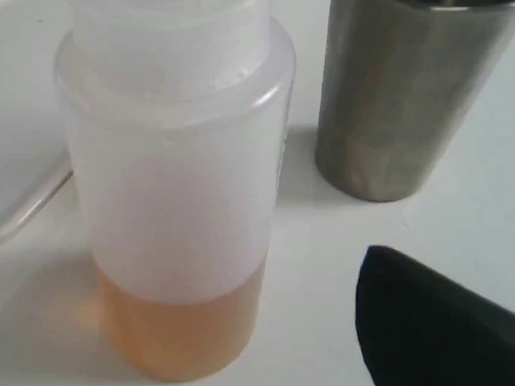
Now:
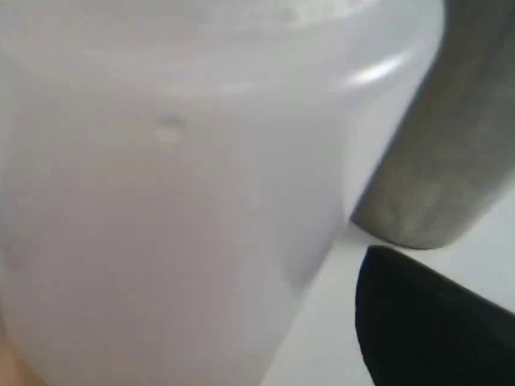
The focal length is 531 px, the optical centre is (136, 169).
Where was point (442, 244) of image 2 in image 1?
[406, 195]
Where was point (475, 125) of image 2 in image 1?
[400, 107]
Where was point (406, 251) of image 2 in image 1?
[377, 208]
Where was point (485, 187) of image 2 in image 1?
[421, 148]
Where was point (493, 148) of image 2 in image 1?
[417, 120]
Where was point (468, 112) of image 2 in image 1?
[392, 98]
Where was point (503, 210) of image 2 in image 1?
[459, 164]
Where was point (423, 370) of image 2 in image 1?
on the gripper
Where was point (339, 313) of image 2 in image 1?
[326, 252]
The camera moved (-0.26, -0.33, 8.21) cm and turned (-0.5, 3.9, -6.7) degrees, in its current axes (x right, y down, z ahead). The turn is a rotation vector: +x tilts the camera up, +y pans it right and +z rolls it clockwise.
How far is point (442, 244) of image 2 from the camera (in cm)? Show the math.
Match in image 1: (406, 195)
Lens distortion: small
With the camera's turn undone = (406, 195) rotated by (0.5, -3.9, 6.7) degrees = (357, 218)
Disparity in x = 357 - 442 = -85 px
Pixels from centre = 357 - 136 = 221 px
Depth = (focal length · move right - pixels from centre · move ahead) / disparity = (531 · (-0.26) - 221 · 8.21) / (-85) = (-138.06 - 1814.41) / (-85) = -1952.47 / (-85) = 23.0 cm
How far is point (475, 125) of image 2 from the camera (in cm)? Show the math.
Match in image 1: (400, 107)
Lens distortion: small
With the camera's turn undone = (400, 107) rotated by (0.5, -3.9, 6.7) degrees = (362, 133)
Disparity in x = 362 - 475 = -113 px
Pixels from centre = 362 - 136 = 226 px
Depth = (focal length · move right - pixels from centre · move ahead) / disparity = (531 · (-0.26) - 226 · 8.21) / (-113) = (-138.06 - 1855.46) / (-113) = -1993.52 / (-113) = 17.6 cm
